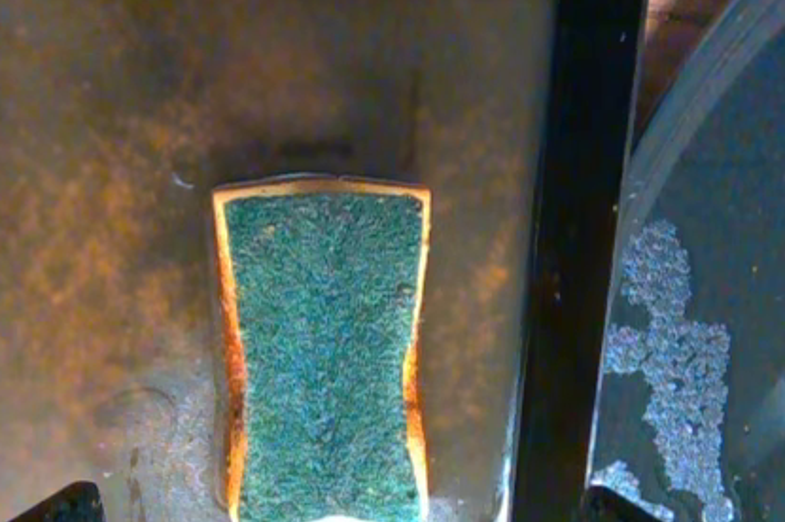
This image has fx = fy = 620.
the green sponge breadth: 47 mm
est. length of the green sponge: 85 mm
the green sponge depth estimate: 144 mm
